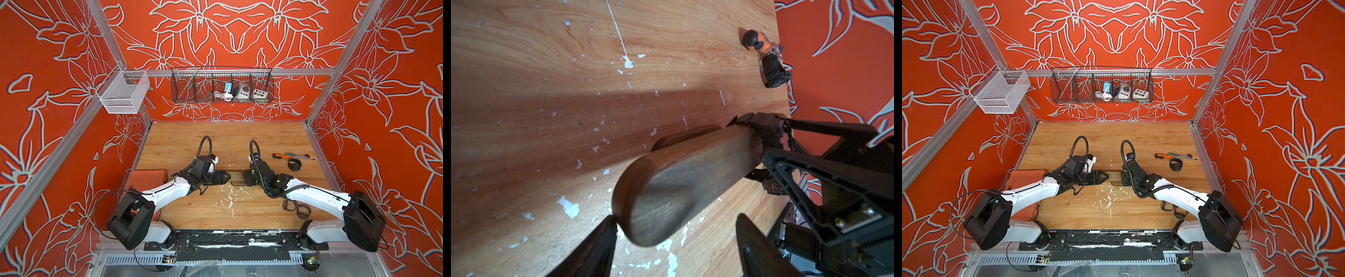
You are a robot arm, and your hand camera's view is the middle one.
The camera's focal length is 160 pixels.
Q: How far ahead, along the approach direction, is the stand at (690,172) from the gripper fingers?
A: 15 mm more.
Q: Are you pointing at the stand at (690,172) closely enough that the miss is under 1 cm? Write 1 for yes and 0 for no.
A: 0
